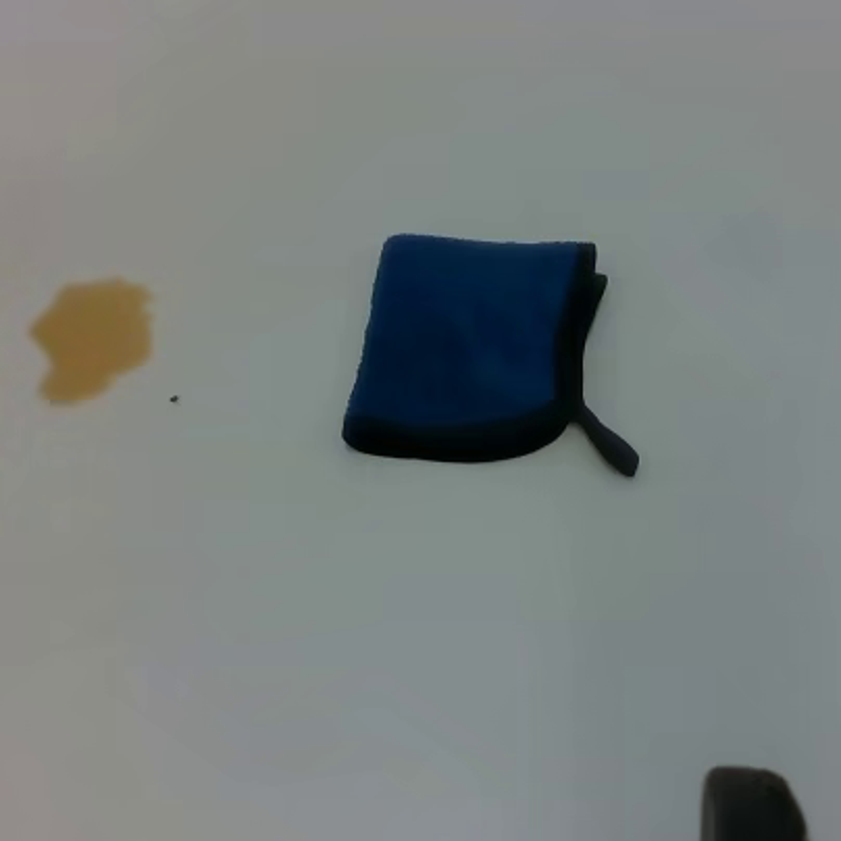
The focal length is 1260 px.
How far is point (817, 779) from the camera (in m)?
0.483
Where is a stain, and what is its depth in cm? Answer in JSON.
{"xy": [92, 334], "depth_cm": 61.3}
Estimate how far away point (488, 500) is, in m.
0.556
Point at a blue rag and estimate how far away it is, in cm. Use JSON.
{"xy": [477, 334], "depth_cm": 59.0}
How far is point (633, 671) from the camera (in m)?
0.510
